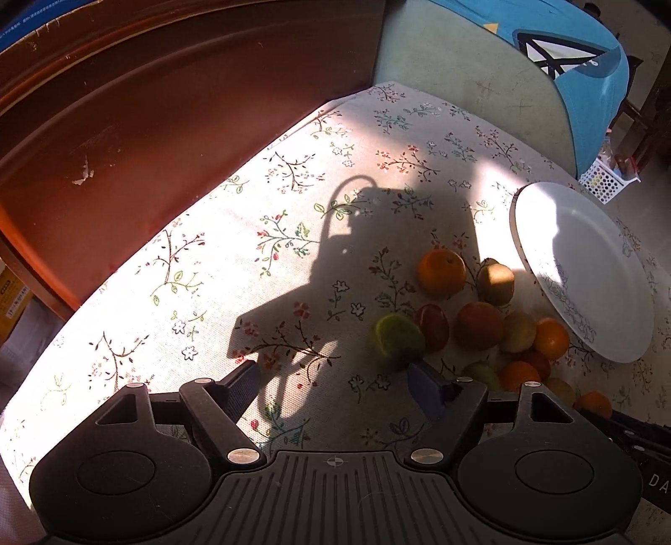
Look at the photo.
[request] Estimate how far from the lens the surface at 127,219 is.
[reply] Approximately 17.3 cm
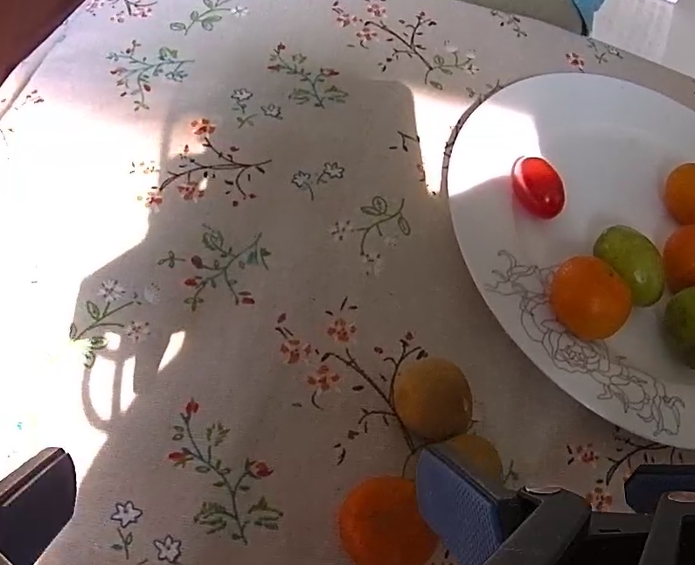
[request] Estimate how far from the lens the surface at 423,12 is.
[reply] Approximately 33.7 cm
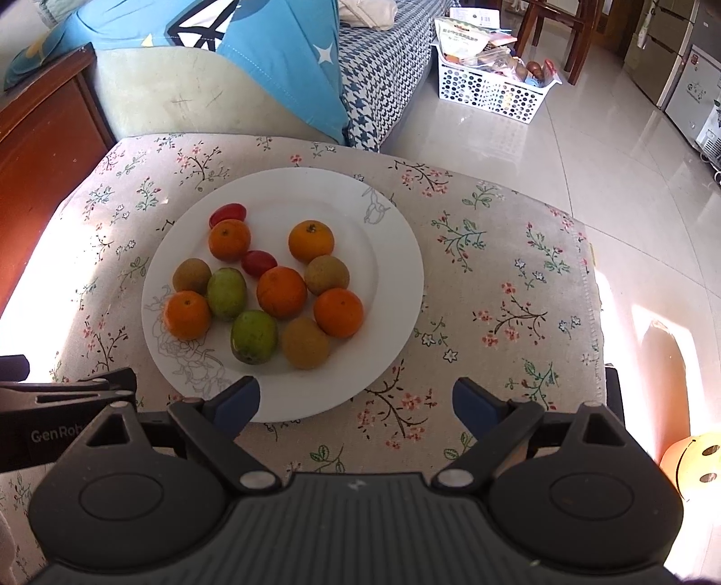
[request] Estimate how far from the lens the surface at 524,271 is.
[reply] Approximately 23.4 cm
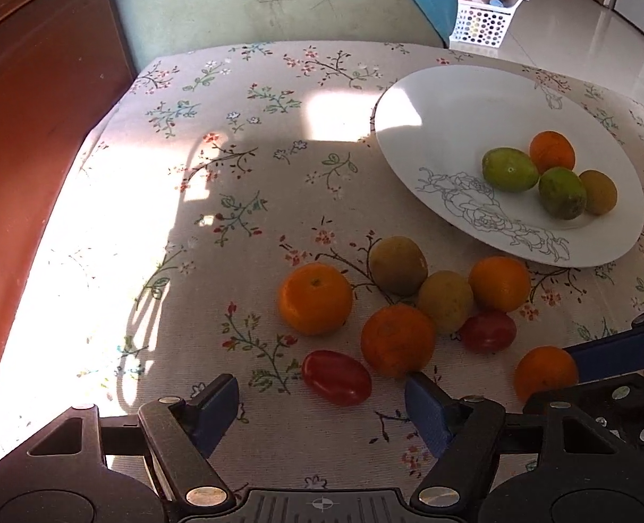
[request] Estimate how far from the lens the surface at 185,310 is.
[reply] Approximately 18.2 cm
